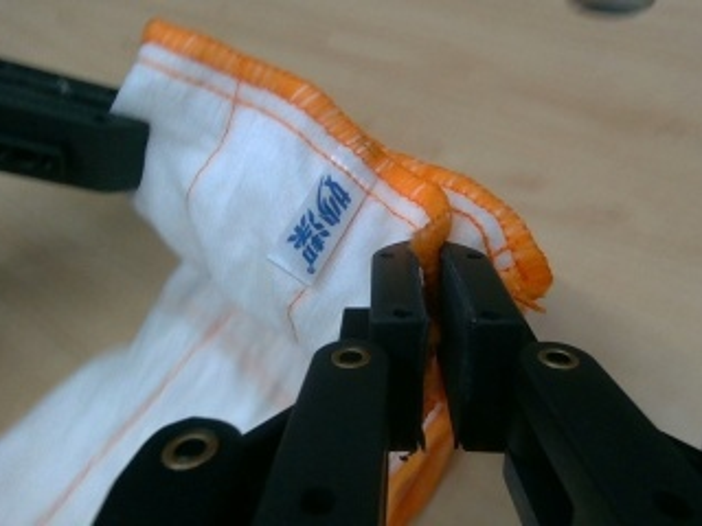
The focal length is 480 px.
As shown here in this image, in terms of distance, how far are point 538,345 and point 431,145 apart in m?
0.17

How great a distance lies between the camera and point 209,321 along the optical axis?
0.19 m

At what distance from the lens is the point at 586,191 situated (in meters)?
0.20

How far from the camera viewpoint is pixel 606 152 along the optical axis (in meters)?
0.21

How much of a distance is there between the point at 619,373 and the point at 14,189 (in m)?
0.30

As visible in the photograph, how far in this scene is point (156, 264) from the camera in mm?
216

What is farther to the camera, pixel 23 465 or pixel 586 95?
pixel 586 95

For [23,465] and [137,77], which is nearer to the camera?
[137,77]

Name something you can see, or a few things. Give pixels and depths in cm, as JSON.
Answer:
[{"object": "small white label", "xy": [314, 229], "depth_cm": 10.3}]

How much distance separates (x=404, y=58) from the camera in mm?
276

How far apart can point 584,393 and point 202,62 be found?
0.11 meters

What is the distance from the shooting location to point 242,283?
120mm

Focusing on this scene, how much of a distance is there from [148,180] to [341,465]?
0.10 m

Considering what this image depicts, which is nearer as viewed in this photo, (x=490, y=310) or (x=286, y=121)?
(x=490, y=310)

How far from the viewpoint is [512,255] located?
0.10 metres

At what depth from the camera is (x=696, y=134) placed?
206mm

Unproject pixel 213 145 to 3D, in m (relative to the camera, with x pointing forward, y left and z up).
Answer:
(0.118, 0.033, 0.029)

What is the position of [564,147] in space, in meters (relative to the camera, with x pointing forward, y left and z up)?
(0.214, -0.099, 0.053)
